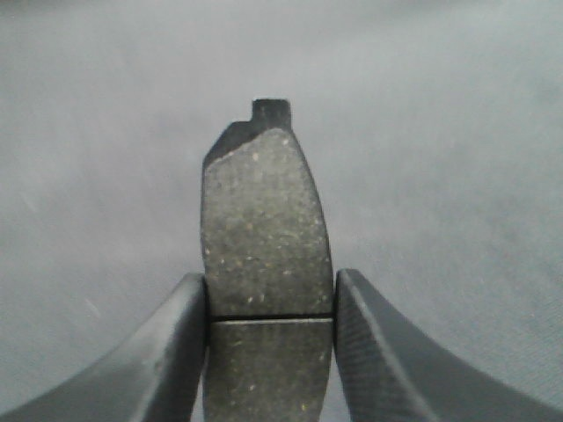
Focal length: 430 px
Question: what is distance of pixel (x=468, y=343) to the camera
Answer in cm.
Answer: 33.2 cm

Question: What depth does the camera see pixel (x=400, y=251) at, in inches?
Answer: 15.0 in

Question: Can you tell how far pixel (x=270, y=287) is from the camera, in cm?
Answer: 11.5 cm

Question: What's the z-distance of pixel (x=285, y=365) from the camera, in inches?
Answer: 4.5 in

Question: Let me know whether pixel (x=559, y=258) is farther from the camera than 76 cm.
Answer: no

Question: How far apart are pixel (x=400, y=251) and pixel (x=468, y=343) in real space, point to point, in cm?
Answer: 8.8 cm

